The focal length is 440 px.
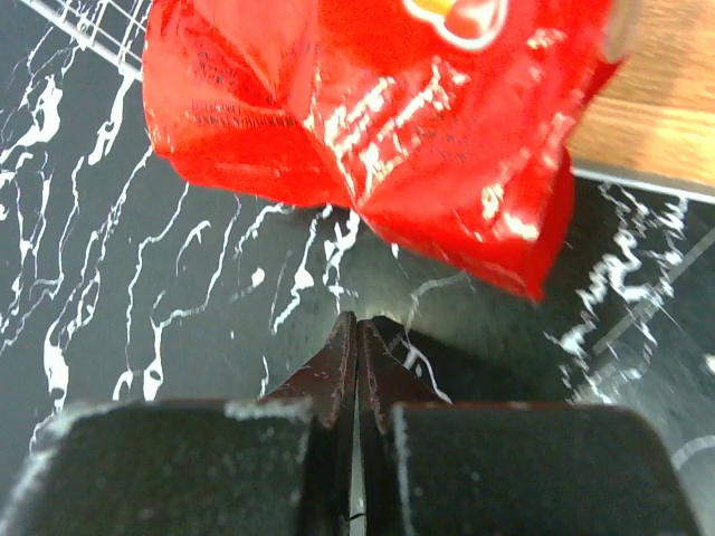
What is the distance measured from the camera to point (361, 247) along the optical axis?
0.540 feet

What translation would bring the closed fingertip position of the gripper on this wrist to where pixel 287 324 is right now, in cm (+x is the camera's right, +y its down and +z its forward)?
(-2.7, 0.1, 2.1)

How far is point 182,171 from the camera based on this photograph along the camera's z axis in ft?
0.474

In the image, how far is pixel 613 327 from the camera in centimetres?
13.2

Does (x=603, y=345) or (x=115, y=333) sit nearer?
(x=603, y=345)

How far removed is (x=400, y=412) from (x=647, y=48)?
0.478 ft

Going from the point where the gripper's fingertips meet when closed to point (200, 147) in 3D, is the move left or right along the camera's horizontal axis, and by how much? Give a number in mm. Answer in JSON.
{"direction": "left", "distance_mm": 47}

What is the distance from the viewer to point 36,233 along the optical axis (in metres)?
0.231

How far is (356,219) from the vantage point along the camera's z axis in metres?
0.167

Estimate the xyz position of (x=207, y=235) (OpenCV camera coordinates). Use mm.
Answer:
(-68, -16, 191)

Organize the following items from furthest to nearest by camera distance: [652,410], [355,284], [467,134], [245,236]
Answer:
1. [245,236]
2. [355,284]
3. [652,410]
4. [467,134]

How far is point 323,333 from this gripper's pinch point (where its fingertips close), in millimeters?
21

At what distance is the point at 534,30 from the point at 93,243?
21.4 cm

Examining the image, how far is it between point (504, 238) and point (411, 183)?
0.024 meters

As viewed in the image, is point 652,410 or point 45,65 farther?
point 45,65

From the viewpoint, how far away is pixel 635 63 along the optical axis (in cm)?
12.8

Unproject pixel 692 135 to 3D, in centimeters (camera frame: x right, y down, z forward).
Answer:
(9.2, -3.8, 12.1)

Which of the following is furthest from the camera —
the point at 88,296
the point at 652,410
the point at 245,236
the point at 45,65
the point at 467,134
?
the point at 45,65

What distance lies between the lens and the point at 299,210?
17.6cm

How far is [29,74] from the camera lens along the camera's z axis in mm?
253

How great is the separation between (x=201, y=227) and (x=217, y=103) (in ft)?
0.265

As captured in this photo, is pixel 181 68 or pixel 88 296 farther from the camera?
pixel 88 296

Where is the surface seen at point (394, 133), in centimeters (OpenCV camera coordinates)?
(0.8, -3.2, 10.0)

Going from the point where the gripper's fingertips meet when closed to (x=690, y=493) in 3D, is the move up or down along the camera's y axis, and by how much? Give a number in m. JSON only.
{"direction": "down", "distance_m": 0.042}

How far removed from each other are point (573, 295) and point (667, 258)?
0.093 ft

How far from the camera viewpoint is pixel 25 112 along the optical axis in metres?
0.249
